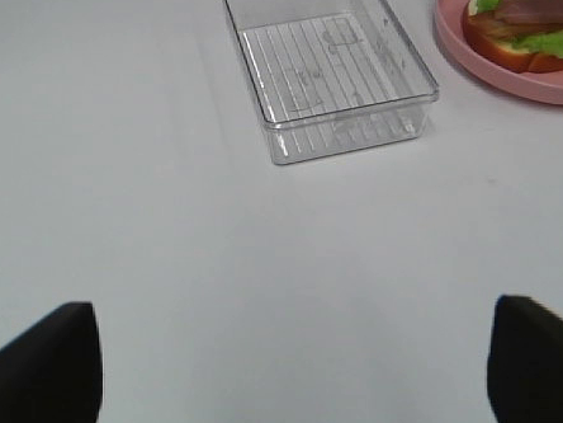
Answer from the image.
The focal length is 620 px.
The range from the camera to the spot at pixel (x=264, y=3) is 56.5 cm.
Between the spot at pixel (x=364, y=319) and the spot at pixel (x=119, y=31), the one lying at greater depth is the spot at pixel (x=119, y=31).
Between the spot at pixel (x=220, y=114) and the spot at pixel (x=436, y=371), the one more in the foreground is the spot at pixel (x=436, y=371).
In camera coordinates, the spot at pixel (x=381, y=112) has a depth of 45.3 cm.
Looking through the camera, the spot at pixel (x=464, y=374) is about 37.2 cm away.
